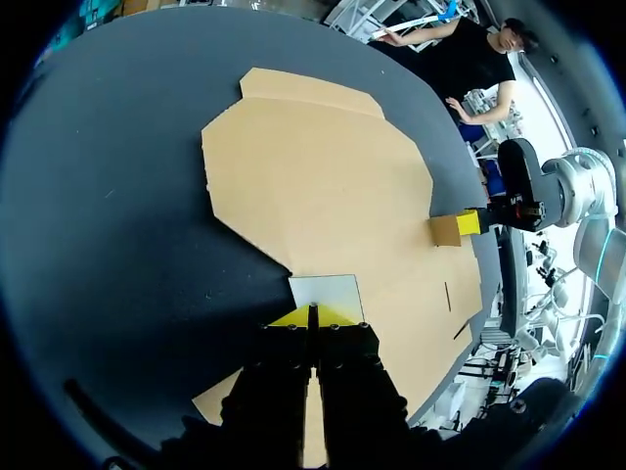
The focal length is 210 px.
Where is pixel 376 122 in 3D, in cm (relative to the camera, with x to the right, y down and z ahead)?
(7.3, -12.8, 21.6)

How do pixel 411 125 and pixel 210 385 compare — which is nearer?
pixel 210 385

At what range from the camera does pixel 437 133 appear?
1.113 ft

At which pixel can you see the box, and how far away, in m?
[323,187], 0.152 m

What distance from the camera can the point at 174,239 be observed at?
9.6cm

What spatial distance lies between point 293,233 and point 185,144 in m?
0.10

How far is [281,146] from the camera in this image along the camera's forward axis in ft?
0.47

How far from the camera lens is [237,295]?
4.22 inches

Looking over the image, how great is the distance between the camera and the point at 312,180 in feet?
0.49

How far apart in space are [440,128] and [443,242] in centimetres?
32.4

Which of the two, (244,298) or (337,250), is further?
(337,250)

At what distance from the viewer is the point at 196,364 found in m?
0.08

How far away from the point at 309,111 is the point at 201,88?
0.10 meters

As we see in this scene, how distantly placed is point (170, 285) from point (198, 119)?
112 millimetres

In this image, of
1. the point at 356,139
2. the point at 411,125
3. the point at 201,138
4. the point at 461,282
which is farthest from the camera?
the point at 411,125

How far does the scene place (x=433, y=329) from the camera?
0.19 m

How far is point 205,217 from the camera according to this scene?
0.354 ft

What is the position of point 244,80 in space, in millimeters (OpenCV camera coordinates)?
(-62, -131, 138)
